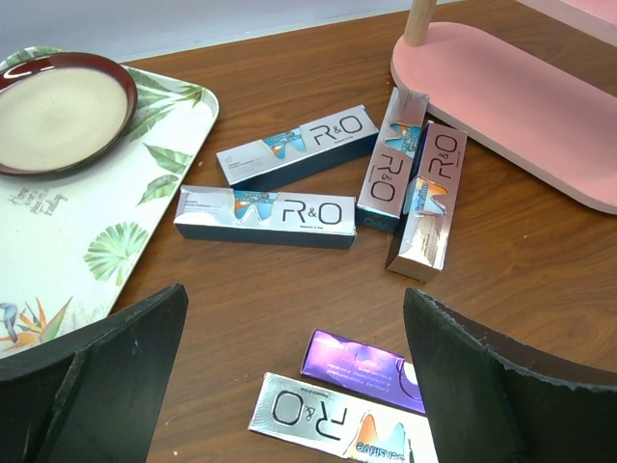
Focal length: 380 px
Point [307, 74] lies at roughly 53.4 centimetres from the camera.
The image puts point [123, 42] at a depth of 54.2 centimetres.
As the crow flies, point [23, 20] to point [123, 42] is 11.5 centimetres.
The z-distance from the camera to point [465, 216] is 44.4 centimetres.
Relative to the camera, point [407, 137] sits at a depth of 44.2 centimetres.
